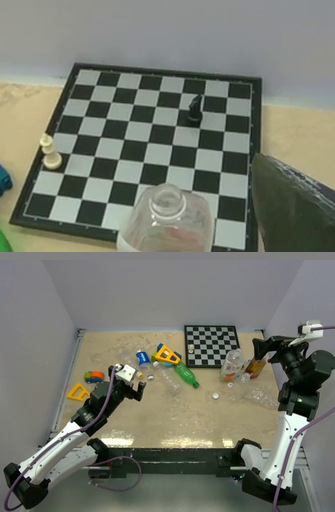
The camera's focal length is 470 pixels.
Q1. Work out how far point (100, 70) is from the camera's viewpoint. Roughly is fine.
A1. 0.79 m

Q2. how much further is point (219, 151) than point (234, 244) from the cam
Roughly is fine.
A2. 0.09 m

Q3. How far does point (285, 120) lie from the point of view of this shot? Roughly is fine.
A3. 0.74 m

